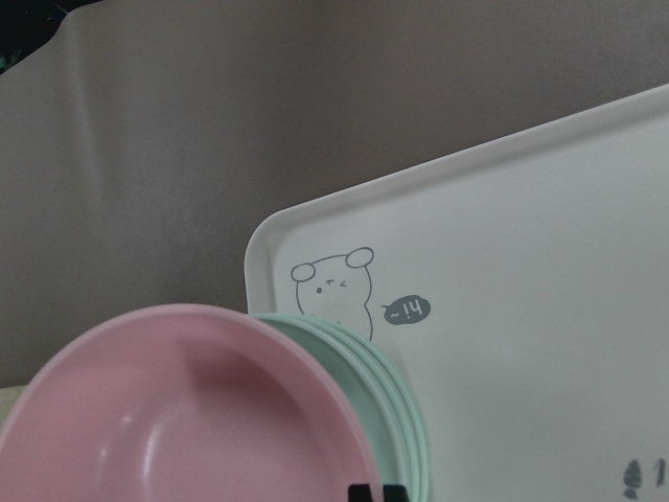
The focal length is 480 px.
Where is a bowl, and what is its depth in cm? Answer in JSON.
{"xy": [187, 418], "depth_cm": 20.1}
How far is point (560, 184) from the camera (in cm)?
25.5
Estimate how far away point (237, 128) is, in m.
0.368
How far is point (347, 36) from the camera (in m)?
0.337
